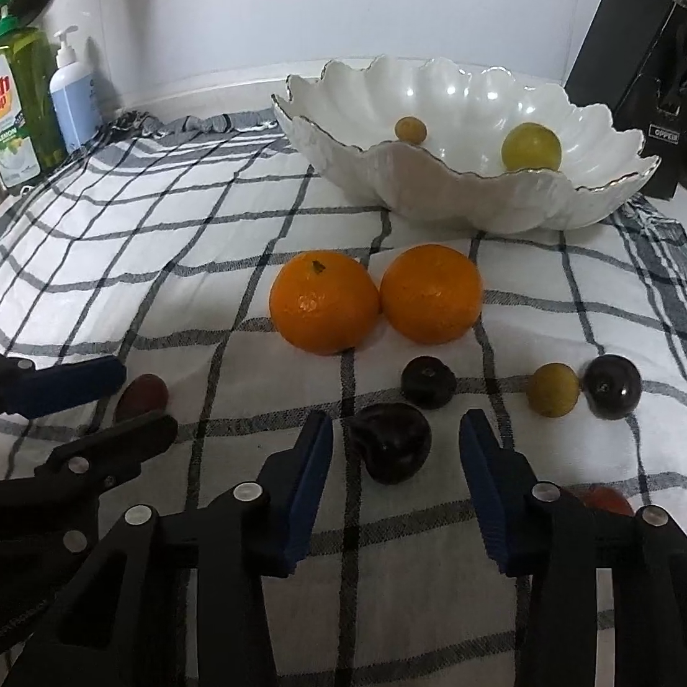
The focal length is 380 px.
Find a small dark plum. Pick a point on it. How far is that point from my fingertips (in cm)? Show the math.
Where the fingertips would meet: at (399, 421), depth ≈ 12.9 cm
Small dark plum: at (427, 382), depth ≈ 14.8 cm
Forward = object depth - fingertip depth = 14.8 - 12.9 = 1.9 cm
Right of the fingertips ≈ 1.1 cm
Down from the fingertips ≈ -1.1 cm
Distance = √(forward² + right² + down²) = √(1.9² + 1.1² + (-1.1)²) = 2.5 cm
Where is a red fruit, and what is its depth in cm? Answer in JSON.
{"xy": [607, 500], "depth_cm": 11.5}
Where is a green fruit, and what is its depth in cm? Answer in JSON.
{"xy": [531, 146], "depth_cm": 25.5}
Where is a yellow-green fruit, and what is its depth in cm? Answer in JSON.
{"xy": [553, 388], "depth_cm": 14.2}
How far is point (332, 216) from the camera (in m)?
0.24
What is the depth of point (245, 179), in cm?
27.7
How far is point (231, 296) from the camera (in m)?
0.19
